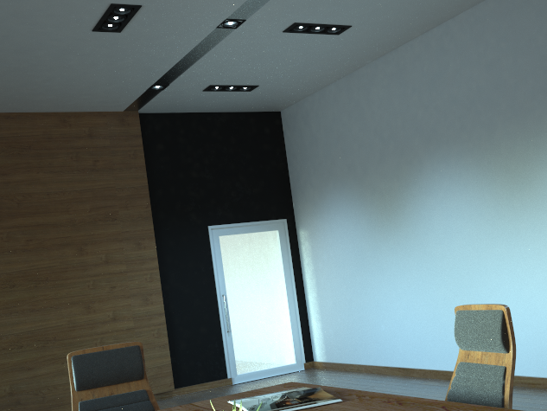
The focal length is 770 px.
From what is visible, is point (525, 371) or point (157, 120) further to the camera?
point (157, 120)

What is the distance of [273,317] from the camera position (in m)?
10.7

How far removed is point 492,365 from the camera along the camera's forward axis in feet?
10.6

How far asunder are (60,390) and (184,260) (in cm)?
227

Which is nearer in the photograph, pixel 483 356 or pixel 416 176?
pixel 483 356

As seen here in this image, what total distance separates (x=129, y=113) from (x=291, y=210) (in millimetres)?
2632

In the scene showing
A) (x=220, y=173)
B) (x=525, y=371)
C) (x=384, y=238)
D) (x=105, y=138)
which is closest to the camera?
(x=525, y=371)

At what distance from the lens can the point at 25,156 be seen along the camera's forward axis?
30.7 feet

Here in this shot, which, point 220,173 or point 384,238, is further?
point 220,173

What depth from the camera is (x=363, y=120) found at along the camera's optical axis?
9.31 m

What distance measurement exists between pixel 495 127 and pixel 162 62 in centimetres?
344

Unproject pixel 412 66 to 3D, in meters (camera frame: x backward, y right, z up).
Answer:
(-8.41, 1.52, 1.51)

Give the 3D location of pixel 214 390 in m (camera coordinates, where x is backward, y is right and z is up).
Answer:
(-9.90, -0.77, -2.41)

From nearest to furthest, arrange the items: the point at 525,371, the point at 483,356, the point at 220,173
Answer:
the point at 483,356 → the point at 525,371 → the point at 220,173

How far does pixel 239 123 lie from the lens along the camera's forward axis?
35.5ft

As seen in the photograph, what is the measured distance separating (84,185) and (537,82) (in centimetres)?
552

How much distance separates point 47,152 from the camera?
9.49m

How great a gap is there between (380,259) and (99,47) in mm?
4026

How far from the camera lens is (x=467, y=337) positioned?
3368mm

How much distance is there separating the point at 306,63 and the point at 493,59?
230 centimetres

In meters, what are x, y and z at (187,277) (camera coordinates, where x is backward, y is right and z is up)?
(-10.16, -1.13, -0.95)

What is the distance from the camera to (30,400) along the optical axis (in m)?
8.97

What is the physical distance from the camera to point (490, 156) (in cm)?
742
